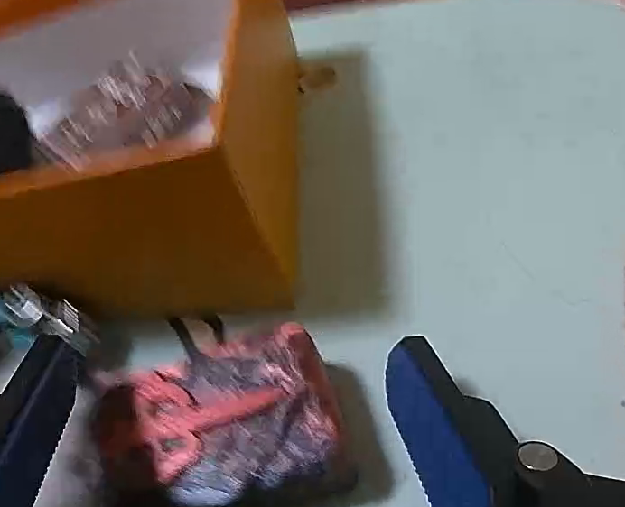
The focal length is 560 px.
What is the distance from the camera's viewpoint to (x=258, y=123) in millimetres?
136

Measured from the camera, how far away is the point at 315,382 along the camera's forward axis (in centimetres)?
11.5

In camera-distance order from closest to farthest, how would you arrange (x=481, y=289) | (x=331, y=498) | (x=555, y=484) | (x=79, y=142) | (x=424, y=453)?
1. (x=555, y=484)
2. (x=424, y=453)
3. (x=331, y=498)
4. (x=481, y=289)
5. (x=79, y=142)

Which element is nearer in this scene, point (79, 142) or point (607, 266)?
point (607, 266)

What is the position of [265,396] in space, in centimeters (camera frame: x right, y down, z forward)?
(-0.9, 3.0, 11.3)

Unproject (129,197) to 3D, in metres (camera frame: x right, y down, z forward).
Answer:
(-0.039, -0.012, 0.114)

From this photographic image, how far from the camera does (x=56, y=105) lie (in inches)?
9.35

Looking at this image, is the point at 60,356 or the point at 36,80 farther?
the point at 36,80

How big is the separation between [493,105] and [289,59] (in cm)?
7.7

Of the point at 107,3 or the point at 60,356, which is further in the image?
the point at 107,3

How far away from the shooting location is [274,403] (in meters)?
0.112

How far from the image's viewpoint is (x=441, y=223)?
0.165m

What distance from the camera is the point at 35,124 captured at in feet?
0.779

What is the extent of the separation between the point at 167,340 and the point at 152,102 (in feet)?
0.284

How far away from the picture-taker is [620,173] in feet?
0.520

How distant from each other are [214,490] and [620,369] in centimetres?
10.4

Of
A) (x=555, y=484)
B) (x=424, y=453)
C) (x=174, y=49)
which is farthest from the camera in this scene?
(x=174, y=49)

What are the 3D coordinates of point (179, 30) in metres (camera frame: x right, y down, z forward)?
(-0.053, -0.092, 0.210)

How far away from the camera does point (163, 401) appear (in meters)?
0.114

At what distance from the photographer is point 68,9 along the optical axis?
0.199 meters

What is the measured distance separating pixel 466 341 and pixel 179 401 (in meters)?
0.075

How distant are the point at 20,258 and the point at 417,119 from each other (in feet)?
0.458

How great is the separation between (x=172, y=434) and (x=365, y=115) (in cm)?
13.5
